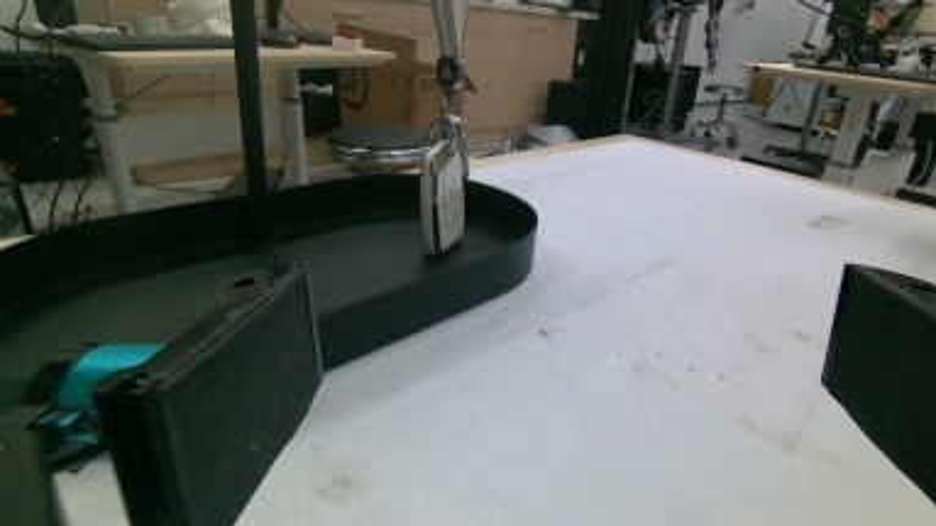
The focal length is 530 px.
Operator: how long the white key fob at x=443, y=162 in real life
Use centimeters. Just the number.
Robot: 6.9
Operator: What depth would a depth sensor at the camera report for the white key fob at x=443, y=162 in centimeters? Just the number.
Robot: 32.3
